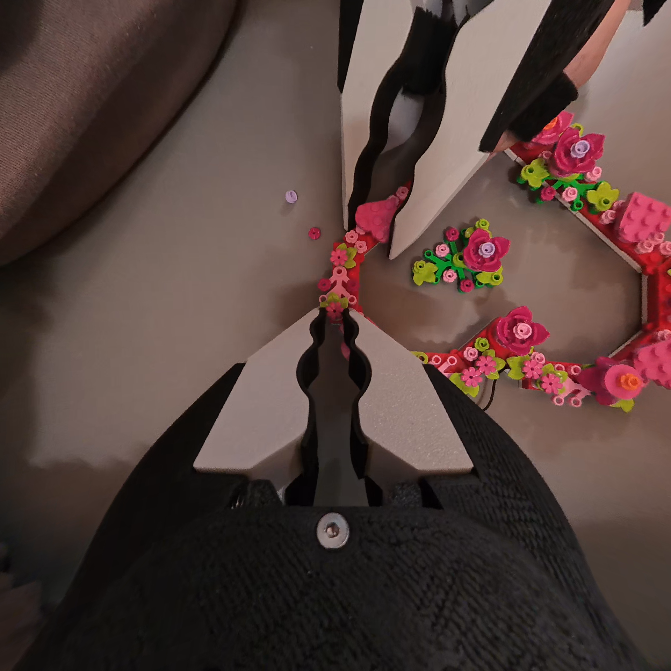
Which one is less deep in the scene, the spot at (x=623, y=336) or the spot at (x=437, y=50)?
the spot at (x=437, y=50)
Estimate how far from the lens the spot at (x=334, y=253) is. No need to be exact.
16 centimetres
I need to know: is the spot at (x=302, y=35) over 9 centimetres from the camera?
yes
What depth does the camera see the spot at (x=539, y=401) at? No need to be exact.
16 centimetres
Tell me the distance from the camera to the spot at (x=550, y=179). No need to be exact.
16 centimetres
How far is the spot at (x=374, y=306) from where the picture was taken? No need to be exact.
17 centimetres
